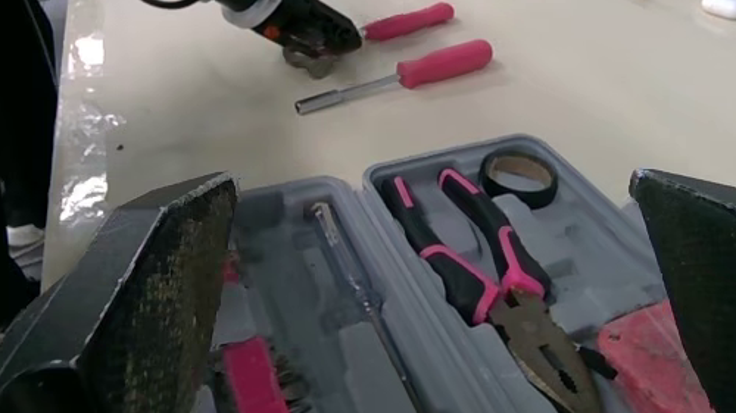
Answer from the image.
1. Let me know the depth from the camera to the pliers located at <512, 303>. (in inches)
About 9.8 in.
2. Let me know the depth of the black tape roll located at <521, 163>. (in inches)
About 13.1 in.
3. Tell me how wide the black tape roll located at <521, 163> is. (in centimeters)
About 4.3 cm.
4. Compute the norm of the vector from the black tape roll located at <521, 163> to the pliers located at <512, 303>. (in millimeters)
About 105 mm.
